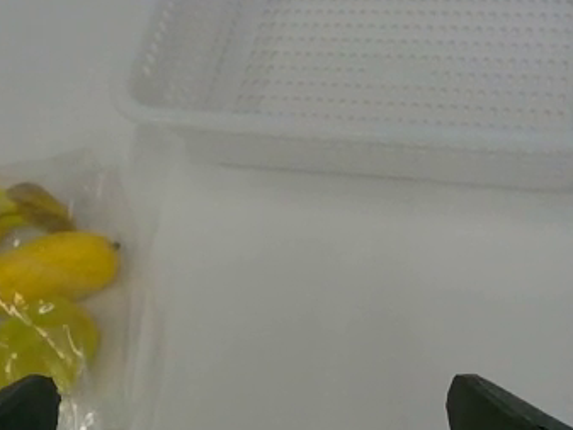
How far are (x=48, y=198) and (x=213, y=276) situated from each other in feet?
0.484

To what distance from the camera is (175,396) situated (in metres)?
0.439

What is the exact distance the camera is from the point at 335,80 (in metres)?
0.551

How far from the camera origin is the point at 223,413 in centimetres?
42.7

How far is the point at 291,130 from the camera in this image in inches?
16.07

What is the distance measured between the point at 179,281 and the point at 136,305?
0.036 meters

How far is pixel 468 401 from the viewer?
13.6 cm

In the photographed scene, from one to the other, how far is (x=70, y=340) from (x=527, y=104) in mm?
369

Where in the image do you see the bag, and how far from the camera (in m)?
(104, 327), 0.478 m

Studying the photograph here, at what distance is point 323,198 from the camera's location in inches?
19.65

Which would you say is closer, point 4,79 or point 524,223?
point 524,223

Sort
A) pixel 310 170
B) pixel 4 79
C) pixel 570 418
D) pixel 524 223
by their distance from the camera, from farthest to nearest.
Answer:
pixel 4 79 > pixel 310 170 > pixel 524 223 > pixel 570 418

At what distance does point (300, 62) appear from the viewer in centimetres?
56.8

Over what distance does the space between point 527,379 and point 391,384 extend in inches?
3.26

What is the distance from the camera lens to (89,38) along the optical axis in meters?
0.641

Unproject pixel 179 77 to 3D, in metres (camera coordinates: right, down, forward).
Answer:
(-0.081, -0.102, 0.512)

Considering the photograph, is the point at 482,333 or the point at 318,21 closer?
the point at 482,333

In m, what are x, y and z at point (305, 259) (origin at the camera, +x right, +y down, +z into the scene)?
(0.013, 0.032, 0.476)
